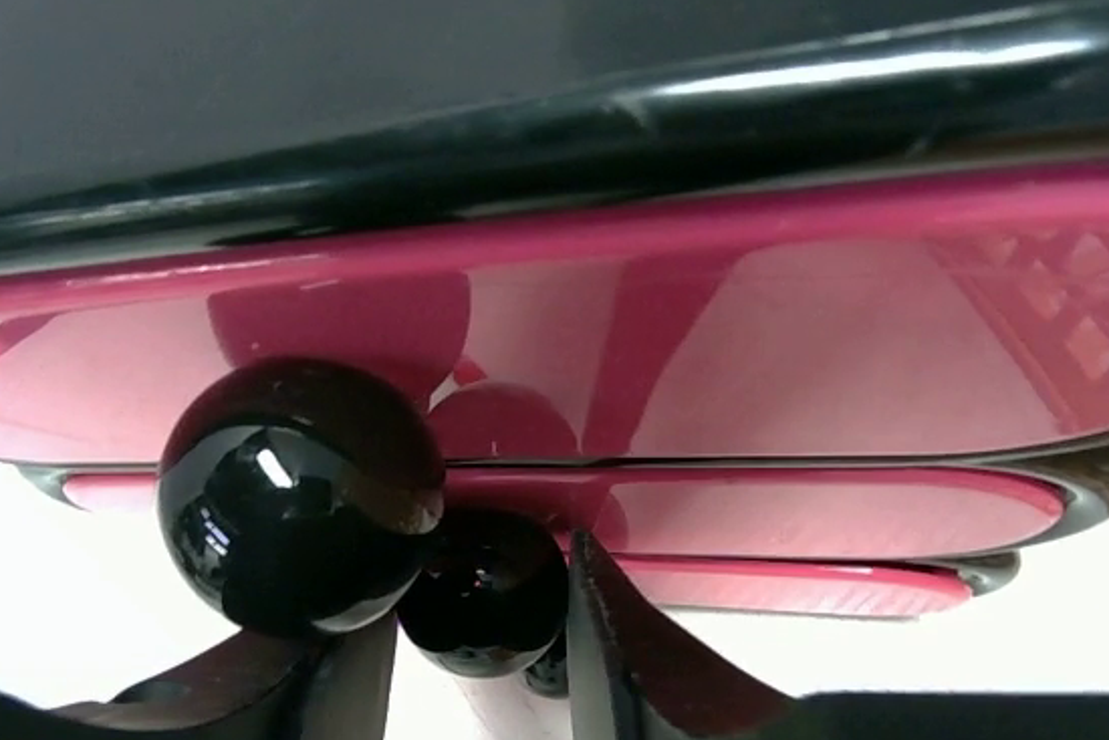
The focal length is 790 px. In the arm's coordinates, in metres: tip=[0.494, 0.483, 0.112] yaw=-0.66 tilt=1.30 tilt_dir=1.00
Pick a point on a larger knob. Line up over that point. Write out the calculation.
Larger knob: pixel (301, 497)
Going straight down, the gripper lands at: (485, 551)
Offset right in the picture ≈ 0.002 m
Offset up in the picture ≈ -0.014 m, after correcting for the viewing angle (in raw pixels, the point is above the landing spot)
Picture right, in the arm's axes = (cos(yaw), sin(yaw)) = (cos(-0.66), sin(-0.66)) = (0.790, -0.613)
Picture up, in the arm's axes = (-sin(yaw), cos(yaw)) = (0.613, 0.790)
Move = offset right × picture right + offset up × picture up = 0.002 × (0.790, -0.613) + (-0.014) × (0.613, 0.790) = (-0.007, -0.012) m
New position = tip + move = (0.494, 0.483) + (-0.007, -0.012) = (0.487, 0.471) m
Distance to move = √((-0.007)² + (-0.012)²) = 0.014 m
Lined up to begin with (within 0.02 m)? 0.014 < 0.02, so yes
